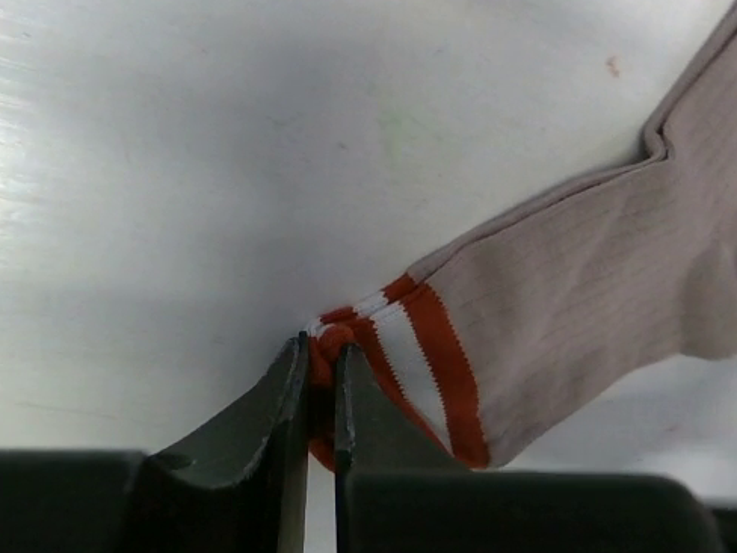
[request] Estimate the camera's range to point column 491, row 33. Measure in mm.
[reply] 141
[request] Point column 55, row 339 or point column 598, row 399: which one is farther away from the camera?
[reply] point column 598, row 399
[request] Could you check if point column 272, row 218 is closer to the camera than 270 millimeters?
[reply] yep
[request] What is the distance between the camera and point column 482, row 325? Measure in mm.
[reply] 170
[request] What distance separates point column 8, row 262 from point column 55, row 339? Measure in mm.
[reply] 20
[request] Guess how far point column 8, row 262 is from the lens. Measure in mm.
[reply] 121
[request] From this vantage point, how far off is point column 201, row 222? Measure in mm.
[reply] 133
